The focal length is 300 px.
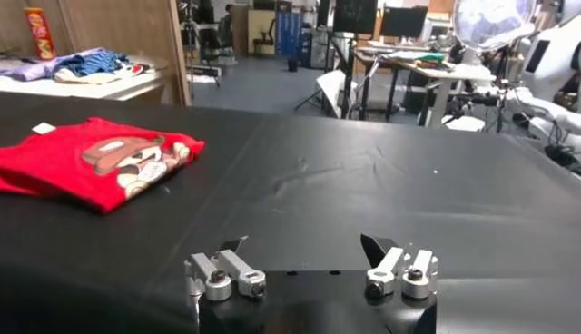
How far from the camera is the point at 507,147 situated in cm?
63.7

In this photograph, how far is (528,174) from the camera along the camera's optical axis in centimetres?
53.0

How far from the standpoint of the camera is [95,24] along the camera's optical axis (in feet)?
4.678

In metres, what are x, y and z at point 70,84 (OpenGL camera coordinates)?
(-0.720, 0.283, -0.958)

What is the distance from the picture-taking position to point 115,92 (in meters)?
0.979

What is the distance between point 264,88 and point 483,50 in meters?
3.403

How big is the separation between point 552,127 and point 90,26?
7.785 ft

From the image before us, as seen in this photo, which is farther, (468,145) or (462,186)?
(468,145)

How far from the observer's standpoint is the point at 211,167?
507 millimetres

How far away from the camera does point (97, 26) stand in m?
1.430

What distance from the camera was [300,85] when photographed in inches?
188.47

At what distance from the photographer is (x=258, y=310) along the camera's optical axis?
138 millimetres

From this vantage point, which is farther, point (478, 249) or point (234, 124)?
point (234, 124)

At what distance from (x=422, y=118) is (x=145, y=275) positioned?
242.7cm

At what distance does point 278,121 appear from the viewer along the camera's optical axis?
0.727 meters

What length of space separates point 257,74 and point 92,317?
5449 millimetres

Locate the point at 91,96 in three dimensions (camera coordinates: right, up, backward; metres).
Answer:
(-0.600, 0.225, -0.883)

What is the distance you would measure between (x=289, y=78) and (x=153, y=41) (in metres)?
3.885

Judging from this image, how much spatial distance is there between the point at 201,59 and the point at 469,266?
234.93 inches

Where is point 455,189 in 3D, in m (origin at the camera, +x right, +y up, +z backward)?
(0.261, -0.027, -0.477)

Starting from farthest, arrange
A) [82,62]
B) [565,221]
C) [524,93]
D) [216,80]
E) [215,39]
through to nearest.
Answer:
[215,39], [216,80], [524,93], [82,62], [565,221]

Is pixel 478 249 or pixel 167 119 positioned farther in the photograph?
pixel 167 119

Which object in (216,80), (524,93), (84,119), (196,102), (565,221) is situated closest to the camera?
(565,221)
